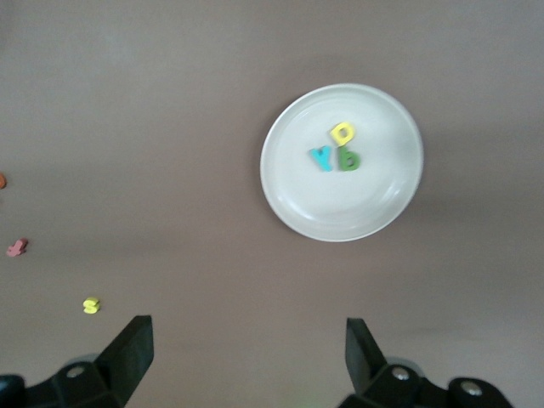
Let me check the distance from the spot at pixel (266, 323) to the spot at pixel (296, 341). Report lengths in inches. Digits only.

2.3

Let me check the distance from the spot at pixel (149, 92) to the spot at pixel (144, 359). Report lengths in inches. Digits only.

13.8

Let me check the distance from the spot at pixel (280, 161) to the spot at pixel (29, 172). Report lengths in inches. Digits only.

13.5

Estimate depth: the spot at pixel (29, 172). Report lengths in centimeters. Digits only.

44.3

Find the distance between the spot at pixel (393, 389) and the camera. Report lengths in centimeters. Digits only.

9.7

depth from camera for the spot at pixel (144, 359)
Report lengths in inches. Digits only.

5.5

